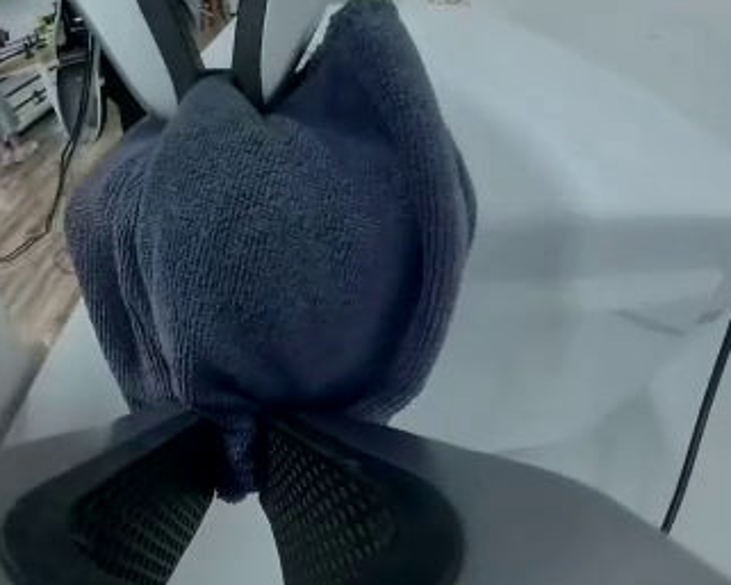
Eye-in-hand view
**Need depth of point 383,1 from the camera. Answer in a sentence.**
Along the camera's viewing axis, point 383,1 is 7.0cm out.

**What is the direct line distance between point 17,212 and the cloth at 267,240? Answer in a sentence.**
In the real scene, point 17,212 and the cloth at 267,240 are separated by 256.3cm, point to point.

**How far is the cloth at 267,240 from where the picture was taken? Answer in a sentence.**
From the look of it, the cloth at 267,240 is 8.1cm from the camera.

